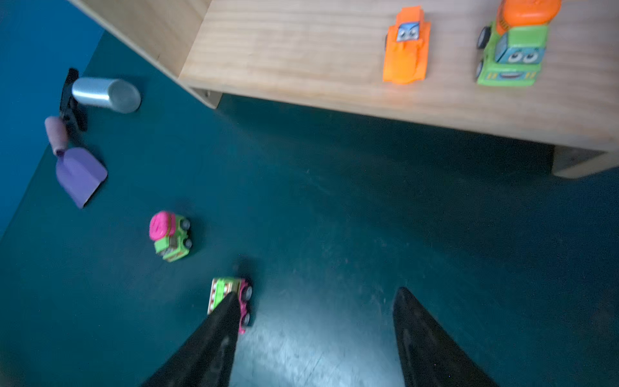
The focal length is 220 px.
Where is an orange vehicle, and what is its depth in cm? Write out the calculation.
Pixel: (407, 44)
Edge pixels: (386, 42), (428, 46)
Size in pixels = √((428 - 386)² + (46 - 42)²) = 42 px
True size ≈ 2.9 cm
Depth = focal length × true size / size in pixels = 220 × 2.9 / 42 = 15.2 cm
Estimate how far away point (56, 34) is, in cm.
41.9
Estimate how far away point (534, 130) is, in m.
0.14
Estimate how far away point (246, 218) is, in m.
0.26
